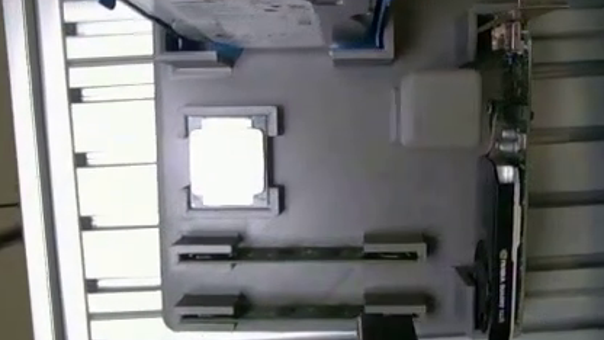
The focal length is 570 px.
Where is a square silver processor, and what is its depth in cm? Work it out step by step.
Location: (228, 137)
Edges: (232, 108), (232, 211)
Span in the image = 211 - 108 = 103 px
Physical span ≈ 6.0 cm
Distance = focal length × physical span / span in the image = 570 × 6.0 / 103 = 33.2 cm
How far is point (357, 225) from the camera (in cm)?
34.4
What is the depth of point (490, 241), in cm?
27.6
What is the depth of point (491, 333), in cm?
27.8
